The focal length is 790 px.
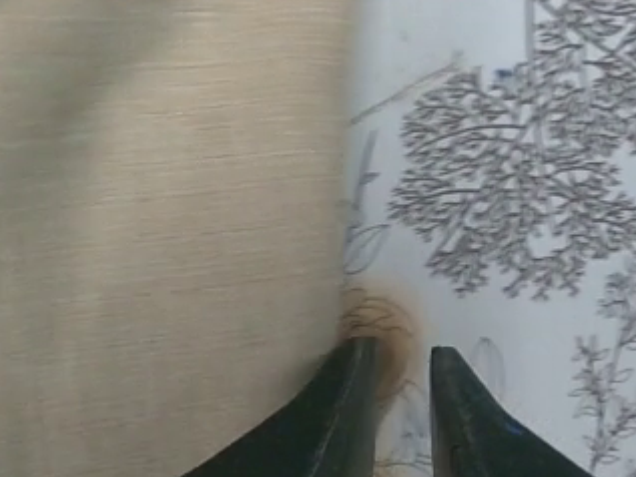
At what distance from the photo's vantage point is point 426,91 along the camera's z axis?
0.151m

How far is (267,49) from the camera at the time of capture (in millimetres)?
138

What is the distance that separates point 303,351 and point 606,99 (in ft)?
0.262

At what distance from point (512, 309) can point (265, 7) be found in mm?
80

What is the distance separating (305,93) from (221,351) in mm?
50

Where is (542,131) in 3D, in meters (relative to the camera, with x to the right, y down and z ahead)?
(0.046, -0.022, 0.157)

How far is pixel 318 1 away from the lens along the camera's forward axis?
140 mm

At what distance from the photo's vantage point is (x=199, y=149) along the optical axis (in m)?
0.139

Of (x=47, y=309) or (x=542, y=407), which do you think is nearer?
(x=47, y=309)

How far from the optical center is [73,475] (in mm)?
147

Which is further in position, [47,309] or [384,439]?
[384,439]

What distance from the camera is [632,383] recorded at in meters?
0.176

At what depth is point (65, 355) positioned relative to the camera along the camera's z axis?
0.468 ft

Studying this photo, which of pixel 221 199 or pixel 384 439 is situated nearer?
pixel 221 199

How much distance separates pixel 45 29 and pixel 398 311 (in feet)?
0.270

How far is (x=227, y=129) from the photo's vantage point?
140 millimetres

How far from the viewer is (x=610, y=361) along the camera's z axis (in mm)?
173

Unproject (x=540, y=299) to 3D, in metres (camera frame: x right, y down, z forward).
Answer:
(0.048, 0.013, 0.166)

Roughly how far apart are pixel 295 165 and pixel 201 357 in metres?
0.039

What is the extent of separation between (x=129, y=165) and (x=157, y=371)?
3.8 centimetres

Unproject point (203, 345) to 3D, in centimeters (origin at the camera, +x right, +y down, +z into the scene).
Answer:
(-2.1, 2.0, 14.7)
